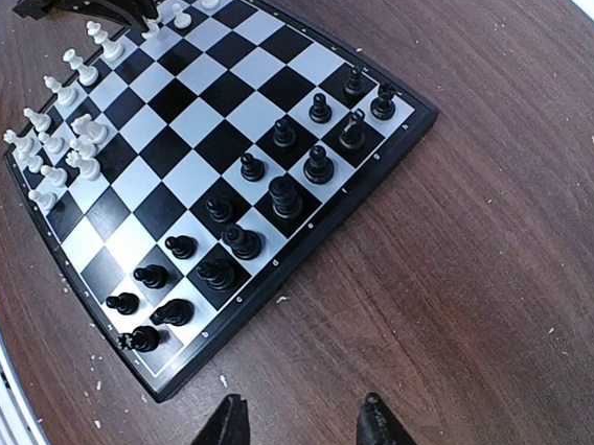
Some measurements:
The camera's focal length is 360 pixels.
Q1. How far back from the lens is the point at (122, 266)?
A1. Roughly 22.5 cm

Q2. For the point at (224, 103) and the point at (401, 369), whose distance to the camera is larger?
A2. The point at (224, 103)

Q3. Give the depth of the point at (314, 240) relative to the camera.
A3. Roughly 21.9 cm

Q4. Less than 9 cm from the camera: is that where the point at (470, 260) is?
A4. Nope

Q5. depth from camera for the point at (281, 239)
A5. Roughly 21.9 cm

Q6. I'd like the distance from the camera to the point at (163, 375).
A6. Roughly 20.5 cm

